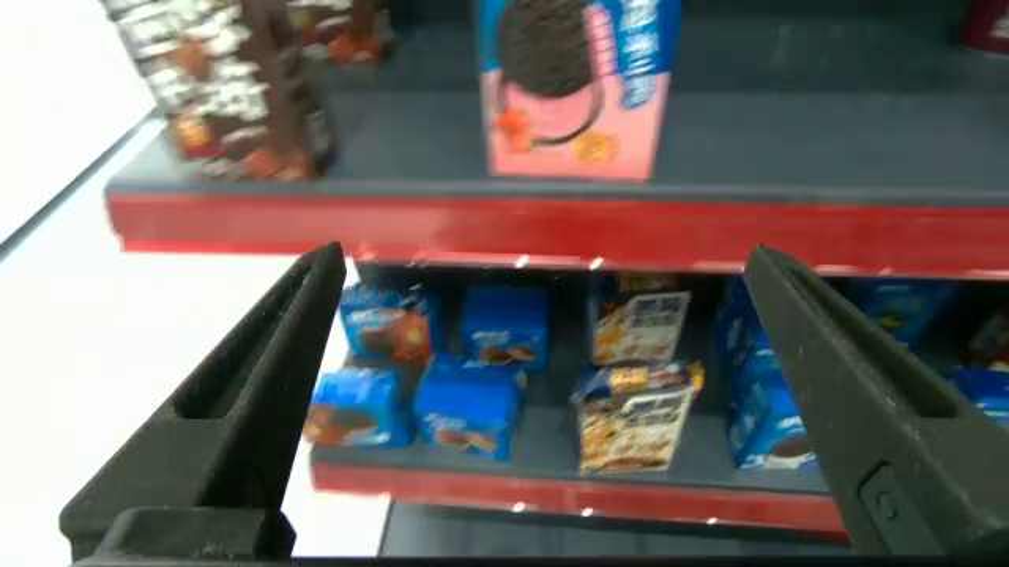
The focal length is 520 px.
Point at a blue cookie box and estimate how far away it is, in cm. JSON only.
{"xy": [506, 309], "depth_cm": 65.5}
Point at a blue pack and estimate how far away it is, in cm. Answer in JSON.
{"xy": [358, 410], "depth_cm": 57.0}
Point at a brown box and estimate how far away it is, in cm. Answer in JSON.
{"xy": [249, 133], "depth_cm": 29.6}
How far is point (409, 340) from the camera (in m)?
0.674
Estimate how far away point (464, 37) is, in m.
0.465
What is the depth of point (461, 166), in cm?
32.2
